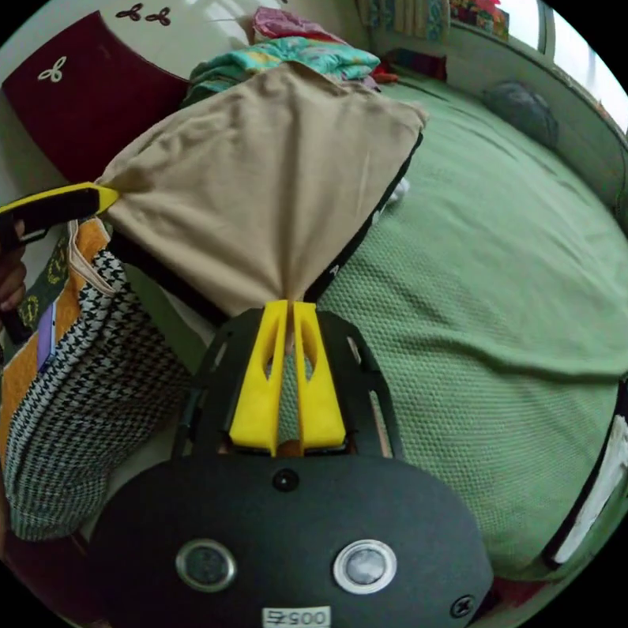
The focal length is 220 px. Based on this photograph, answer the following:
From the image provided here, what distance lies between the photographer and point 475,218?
30.1cm

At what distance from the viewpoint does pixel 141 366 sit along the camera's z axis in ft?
1.50

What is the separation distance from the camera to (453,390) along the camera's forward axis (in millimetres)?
222

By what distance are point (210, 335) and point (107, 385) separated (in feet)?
1.42

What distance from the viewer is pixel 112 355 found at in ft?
1.21

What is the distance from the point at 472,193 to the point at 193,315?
51.4 cm

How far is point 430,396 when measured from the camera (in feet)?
0.73

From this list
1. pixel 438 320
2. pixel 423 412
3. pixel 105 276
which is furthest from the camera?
pixel 105 276

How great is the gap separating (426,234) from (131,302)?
0.56 m

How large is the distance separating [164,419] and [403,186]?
1.00 meters

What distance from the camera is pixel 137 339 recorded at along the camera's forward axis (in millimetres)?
413

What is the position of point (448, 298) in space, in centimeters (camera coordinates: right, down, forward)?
(17.3, -2.0, 25.9)

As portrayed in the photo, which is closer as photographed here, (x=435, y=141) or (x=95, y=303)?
(x=95, y=303)

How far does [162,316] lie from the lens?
0.31 m

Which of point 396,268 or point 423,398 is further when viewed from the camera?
point 396,268

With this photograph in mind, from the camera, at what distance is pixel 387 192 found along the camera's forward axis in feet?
0.81

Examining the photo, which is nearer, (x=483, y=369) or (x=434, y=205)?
(x=483, y=369)

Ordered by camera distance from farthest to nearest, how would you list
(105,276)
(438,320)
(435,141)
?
(435,141) > (105,276) > (438,320)

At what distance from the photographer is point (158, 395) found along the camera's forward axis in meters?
0.56

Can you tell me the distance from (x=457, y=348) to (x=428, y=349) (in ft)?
0.13

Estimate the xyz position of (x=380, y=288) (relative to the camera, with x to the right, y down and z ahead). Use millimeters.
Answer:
(83, -32, 273)

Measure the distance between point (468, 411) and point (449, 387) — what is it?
0.04 metres

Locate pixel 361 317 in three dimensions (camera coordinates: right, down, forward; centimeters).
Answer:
(5.7, 0.4, 26.5)
